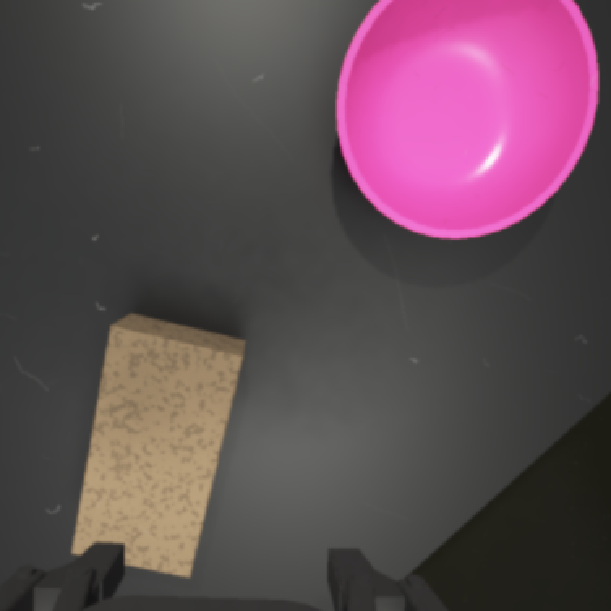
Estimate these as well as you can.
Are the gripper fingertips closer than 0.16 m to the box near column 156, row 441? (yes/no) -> Yes.
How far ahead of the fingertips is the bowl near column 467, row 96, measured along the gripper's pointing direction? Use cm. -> 5.9 cm.
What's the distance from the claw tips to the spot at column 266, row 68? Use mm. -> 196 mm.
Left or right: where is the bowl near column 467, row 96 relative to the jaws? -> Right.
